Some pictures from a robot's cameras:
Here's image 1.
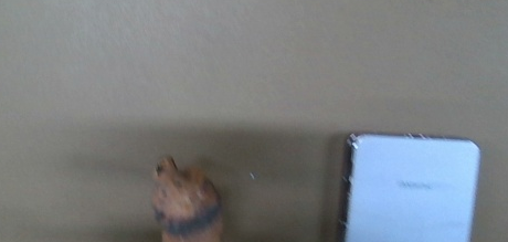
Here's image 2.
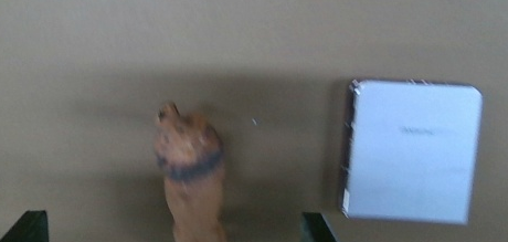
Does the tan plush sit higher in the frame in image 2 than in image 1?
yes
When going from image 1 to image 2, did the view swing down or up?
down
